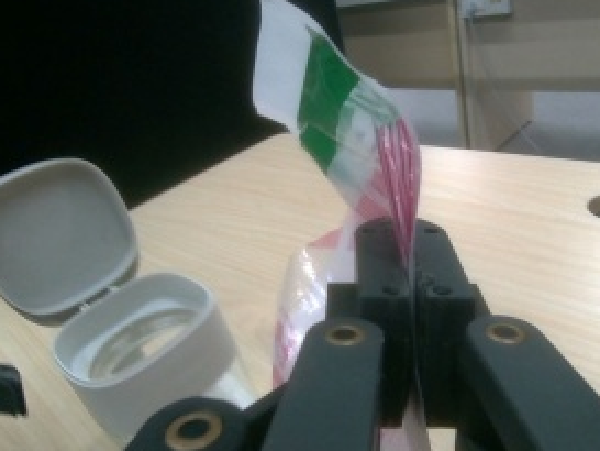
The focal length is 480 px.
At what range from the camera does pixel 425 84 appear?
1.907m

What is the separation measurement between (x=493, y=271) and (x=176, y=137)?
75.5cm

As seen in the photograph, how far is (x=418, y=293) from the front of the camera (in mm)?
82

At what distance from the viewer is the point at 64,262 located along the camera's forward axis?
0.896 feet

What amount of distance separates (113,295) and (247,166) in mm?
441

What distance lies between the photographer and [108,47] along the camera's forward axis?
0.868 m

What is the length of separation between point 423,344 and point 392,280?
13 mm

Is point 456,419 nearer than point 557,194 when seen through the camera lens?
Yes

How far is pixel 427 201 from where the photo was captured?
48.9cm

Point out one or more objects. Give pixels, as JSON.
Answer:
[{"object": "bag", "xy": [315, 298]}]

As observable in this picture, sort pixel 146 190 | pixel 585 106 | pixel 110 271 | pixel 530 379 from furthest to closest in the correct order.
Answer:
pixel 585 106 > pixel 146 190 > pixel 110 271 > pixel 530 379

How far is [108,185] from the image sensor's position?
28.1 cm

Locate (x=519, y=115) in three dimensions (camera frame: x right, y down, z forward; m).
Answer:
(1.011, -0.506, 2.097)

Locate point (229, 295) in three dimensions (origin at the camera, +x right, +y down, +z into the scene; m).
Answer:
(-0.061, 0.063, 0.436)

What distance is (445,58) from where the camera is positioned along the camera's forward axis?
1790 mm

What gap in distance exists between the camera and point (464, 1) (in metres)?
1.626

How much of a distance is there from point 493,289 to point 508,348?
31.1 cm

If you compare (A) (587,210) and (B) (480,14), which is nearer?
(A) (587,210)
